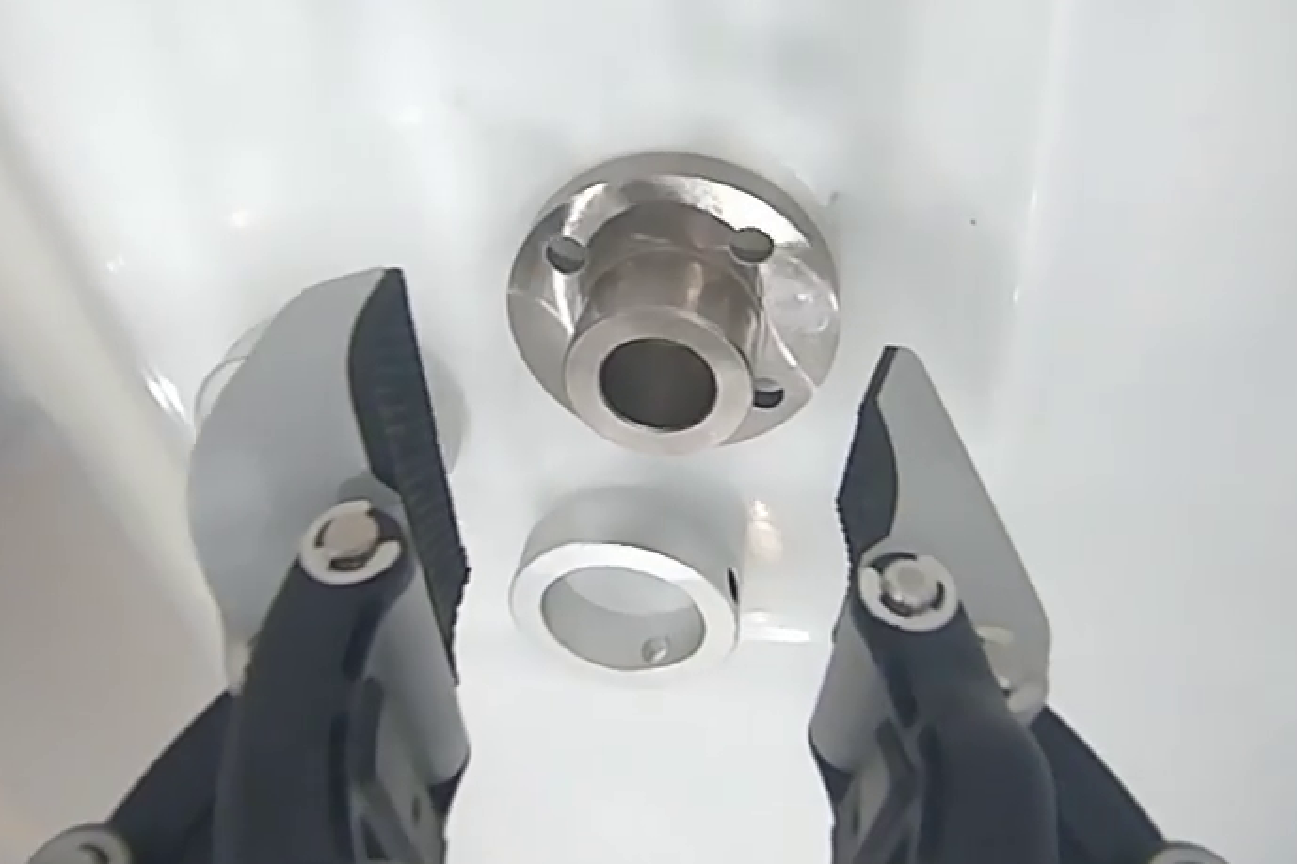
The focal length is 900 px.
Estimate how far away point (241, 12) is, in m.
0.139
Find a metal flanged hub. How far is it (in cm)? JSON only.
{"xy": [671, 311], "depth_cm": 13.3}
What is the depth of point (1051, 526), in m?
0.180
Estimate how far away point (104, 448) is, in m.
0.206
